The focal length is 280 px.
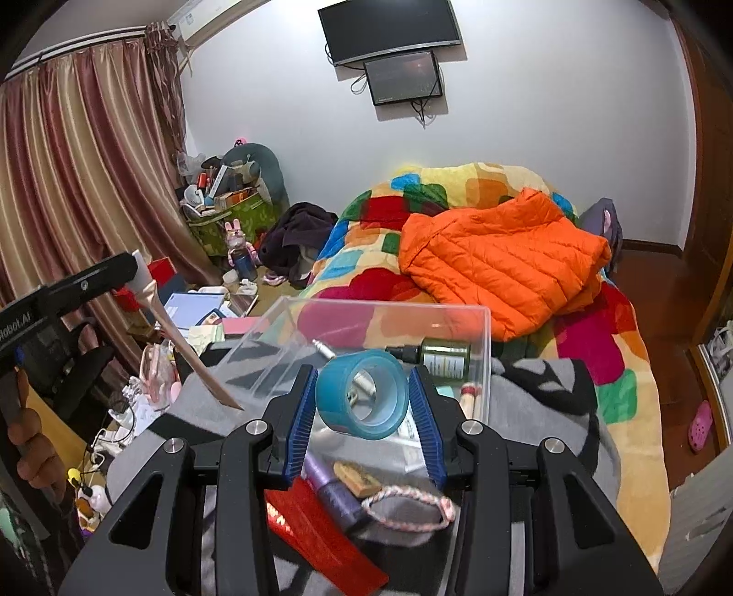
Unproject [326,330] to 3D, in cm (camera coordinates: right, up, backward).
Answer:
(-4.3, -3.4, -36.3)

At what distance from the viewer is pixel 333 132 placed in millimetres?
1526

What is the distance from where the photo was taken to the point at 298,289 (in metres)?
1.041

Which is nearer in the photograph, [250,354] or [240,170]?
[250,354]

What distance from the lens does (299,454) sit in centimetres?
7.7

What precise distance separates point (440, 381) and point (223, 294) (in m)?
0.877

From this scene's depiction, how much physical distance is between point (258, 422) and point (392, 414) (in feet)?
0.205

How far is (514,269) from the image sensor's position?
1.482 feet

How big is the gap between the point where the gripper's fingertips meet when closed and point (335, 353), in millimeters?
233

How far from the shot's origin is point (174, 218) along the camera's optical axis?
1.559m

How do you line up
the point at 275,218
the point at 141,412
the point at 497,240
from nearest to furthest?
the point at 497,240, the point at 141,412, the point at 275,218

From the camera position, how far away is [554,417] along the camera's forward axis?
208 millimetres

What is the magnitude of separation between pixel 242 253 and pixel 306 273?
337mm

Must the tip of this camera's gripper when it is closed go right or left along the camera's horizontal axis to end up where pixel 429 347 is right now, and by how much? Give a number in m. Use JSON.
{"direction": "right", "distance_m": 0.070}

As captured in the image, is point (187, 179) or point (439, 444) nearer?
point (439, 444)

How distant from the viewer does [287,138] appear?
63.34 inches

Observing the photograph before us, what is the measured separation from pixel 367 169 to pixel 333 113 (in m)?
0.430

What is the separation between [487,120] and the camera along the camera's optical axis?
1.222 meters

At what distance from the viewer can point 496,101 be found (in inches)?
44.39

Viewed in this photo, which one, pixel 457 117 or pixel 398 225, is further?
pixel 457 117

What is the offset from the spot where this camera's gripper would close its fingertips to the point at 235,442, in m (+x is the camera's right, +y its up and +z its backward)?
(-0.037, -0.003, 0.061)

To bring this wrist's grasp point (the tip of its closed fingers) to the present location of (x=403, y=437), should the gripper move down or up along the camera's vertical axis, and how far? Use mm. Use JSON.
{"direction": "down", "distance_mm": 82}

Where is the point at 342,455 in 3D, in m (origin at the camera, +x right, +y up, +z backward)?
(-0.016, -0.136, -0.230)

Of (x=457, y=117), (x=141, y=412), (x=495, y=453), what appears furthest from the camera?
(x=457, y=117)

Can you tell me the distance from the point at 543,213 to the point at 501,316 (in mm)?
313

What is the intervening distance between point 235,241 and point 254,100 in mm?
1154

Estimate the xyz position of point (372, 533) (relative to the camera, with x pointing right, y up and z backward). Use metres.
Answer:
(0.010, -0.179, -0.168)
